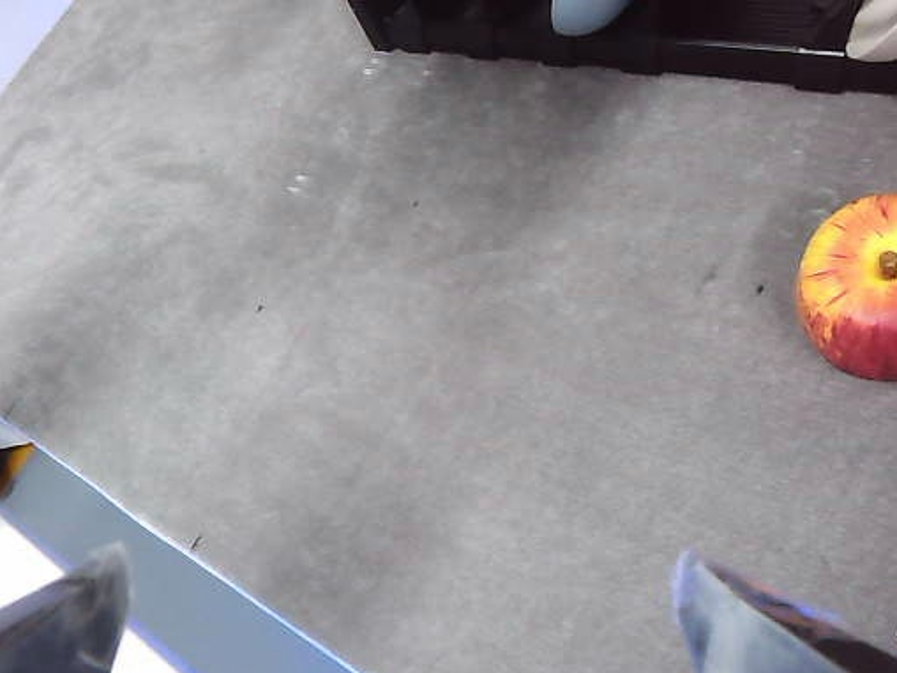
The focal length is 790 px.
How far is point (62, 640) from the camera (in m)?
0.11
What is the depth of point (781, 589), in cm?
32.5
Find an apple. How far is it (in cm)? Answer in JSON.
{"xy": [883, 288], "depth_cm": 29.8}
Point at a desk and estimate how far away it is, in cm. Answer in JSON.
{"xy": [412, 338], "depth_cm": 46.1}
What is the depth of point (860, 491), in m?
0.33
